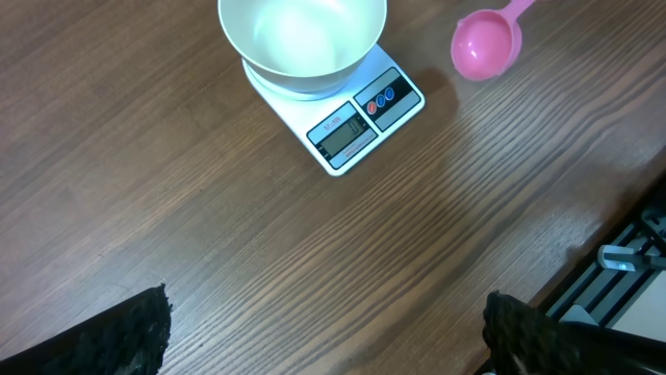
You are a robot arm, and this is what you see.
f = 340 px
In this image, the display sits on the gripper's right.
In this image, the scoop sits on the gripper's right.
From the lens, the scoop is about 0.363 metres away.
